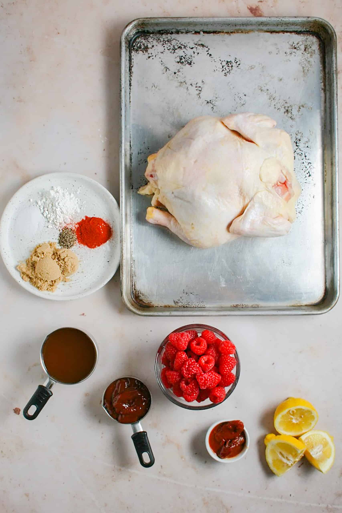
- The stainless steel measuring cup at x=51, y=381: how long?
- 16cm.
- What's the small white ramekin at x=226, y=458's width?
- 7cm.
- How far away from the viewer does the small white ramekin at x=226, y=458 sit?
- 89cm.
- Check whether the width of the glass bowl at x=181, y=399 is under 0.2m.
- Yes.
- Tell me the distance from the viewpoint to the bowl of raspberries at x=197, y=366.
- 78cm.
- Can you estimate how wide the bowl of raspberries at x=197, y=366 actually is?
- 12cm.
